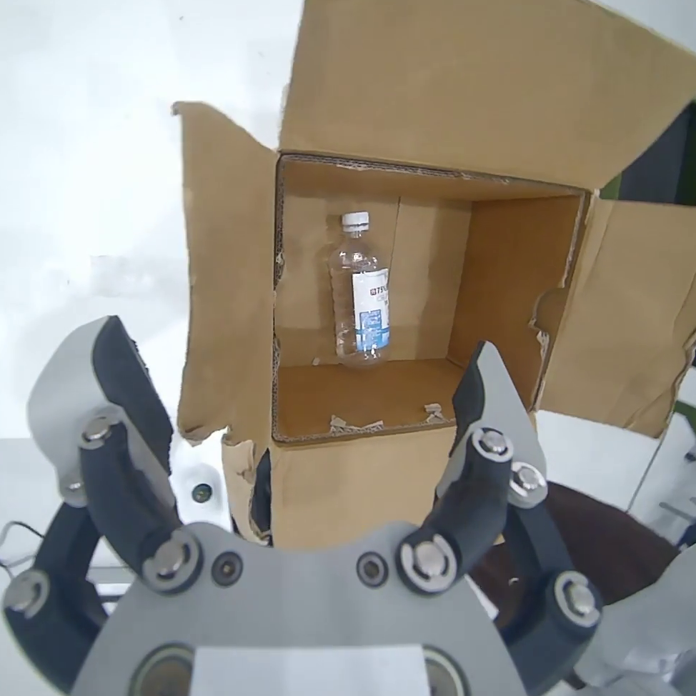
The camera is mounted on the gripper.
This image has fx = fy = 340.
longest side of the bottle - 7.1 in
